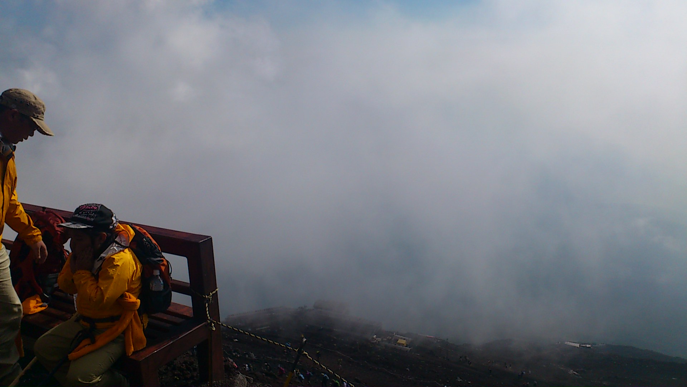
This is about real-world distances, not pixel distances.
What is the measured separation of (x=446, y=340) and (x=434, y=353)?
6576 mm

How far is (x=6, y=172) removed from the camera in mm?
3350

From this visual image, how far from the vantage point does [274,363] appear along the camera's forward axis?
7.84 meters

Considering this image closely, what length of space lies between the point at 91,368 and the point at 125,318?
40 centimetres

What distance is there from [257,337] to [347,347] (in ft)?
29.7

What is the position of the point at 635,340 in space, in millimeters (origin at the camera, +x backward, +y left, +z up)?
(-51844, -38678, -19446)

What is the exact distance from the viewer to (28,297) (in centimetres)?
415

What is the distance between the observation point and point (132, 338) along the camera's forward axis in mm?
3143

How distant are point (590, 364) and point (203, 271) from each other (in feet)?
66.3

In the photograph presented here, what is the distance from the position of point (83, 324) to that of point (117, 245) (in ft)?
2.52

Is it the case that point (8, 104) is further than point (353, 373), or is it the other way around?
point (353, 373)

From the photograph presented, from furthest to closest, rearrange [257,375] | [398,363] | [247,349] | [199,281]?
[398,363], [247,349], [257,375], [199,281]

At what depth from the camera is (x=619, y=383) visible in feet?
48.6

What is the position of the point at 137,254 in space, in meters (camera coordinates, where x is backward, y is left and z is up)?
(-3.19, 1.67, -0.49)

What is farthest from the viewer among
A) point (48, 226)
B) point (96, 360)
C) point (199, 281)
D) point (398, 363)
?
point (398, 363)

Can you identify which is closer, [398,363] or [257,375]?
[257,375]

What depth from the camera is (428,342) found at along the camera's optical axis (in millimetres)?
18672

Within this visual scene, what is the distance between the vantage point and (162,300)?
3.23 m

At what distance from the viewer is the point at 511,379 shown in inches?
521

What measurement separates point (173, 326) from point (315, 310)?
18447mm

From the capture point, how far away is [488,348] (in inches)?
818

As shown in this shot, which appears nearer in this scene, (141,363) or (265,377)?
(141,363)

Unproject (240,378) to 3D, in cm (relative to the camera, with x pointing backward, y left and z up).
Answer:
(-413, 109, -194)
